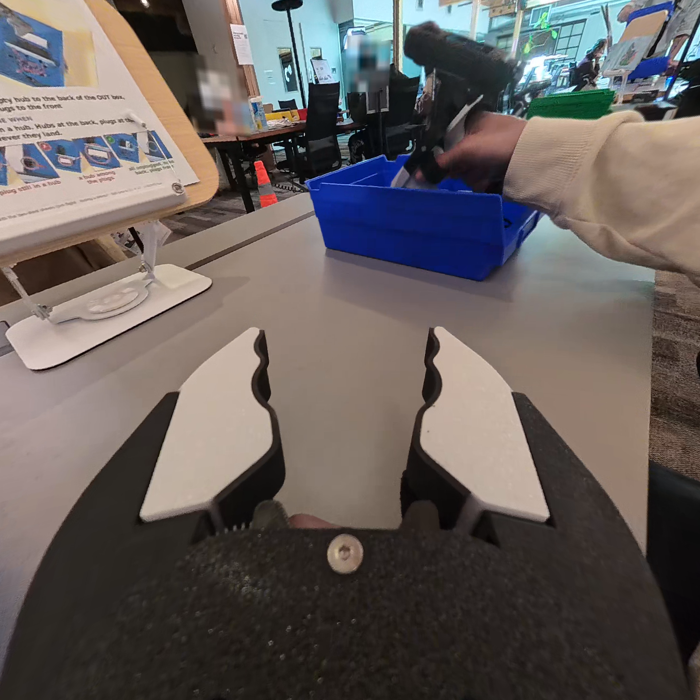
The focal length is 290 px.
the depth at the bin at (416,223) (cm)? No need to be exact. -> About 36 cm from the camera.
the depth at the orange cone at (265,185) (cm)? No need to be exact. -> About 170 cm from the camera.
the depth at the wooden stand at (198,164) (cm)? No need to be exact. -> About 37 cm from the camera.
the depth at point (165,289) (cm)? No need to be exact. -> About 43 cm from the camera.
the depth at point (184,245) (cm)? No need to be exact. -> About 59 cm from the camera.
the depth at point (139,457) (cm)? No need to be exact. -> About 7 cm from the camera.
